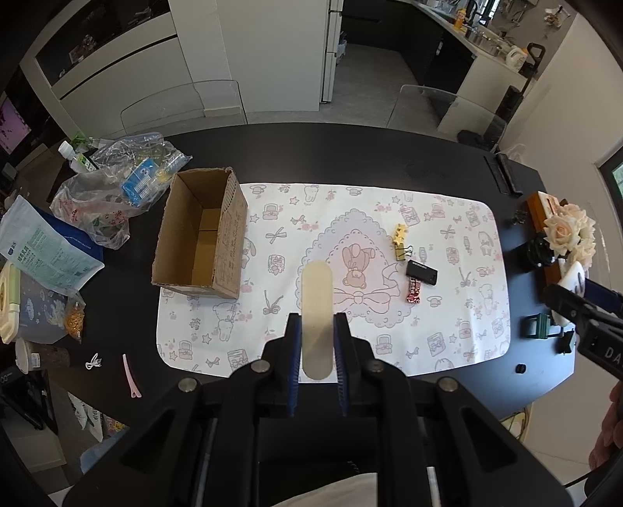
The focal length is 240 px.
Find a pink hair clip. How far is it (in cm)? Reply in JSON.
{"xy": [132, 385], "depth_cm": 34.5}
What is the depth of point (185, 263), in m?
0.40
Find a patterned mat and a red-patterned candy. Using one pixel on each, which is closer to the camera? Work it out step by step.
Patterned mat: at (351, 203), depth ≈ 49.2 cm
Red-patterned candy: at (414, 293), depth ≈ 42.9 cm
Comparison: 42.9 < 49.2
Answer: red-patterned candy
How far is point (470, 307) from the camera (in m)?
0.44
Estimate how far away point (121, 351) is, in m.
0.37
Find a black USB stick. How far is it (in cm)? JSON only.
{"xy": [423, 273], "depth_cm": 44.1}
